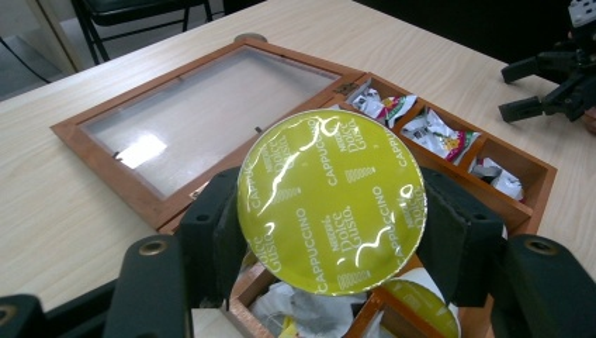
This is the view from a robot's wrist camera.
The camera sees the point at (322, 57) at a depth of four hundred forty millimetres.
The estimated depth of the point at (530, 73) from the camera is four hundred twenty millimetres.
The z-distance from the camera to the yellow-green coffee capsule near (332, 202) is eighty-two millimetres.
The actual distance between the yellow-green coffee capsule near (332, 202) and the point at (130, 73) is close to three hundred eighty-eight millimetres.
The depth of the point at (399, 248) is eighty millimetres.
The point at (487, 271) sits seventy-one millimetres from the camera.
